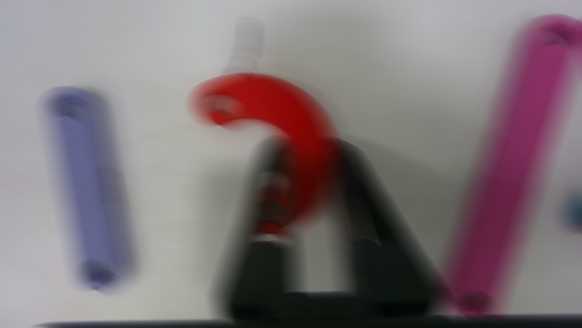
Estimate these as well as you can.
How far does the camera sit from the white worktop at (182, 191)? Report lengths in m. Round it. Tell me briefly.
I'd estimate 0.13 m.
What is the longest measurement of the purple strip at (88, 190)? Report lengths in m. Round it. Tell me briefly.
0.09 m end to end.
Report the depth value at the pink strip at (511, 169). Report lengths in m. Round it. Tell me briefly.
Approximately 0.11 m.
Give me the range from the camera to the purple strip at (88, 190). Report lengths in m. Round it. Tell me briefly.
That's 0.12 m.
